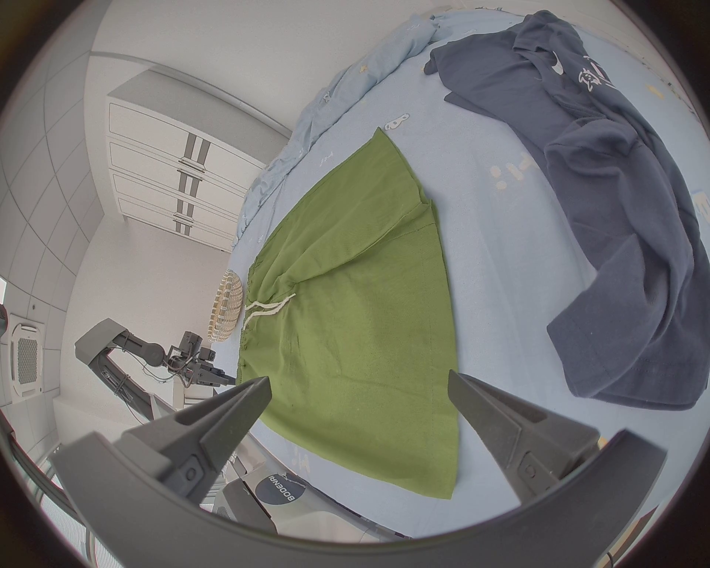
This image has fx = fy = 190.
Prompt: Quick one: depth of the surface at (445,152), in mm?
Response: 189 millimeters or so.

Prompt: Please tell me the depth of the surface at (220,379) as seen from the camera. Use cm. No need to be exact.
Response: 39 centimeters.

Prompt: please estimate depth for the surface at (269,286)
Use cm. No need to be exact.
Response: Looks like 37 centimeters.

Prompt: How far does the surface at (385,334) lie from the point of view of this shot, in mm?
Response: The surface at (385,334) sits about 181 millimeters away.

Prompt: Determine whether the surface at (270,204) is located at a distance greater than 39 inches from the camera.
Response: no

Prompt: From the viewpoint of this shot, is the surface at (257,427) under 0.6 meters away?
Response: yes

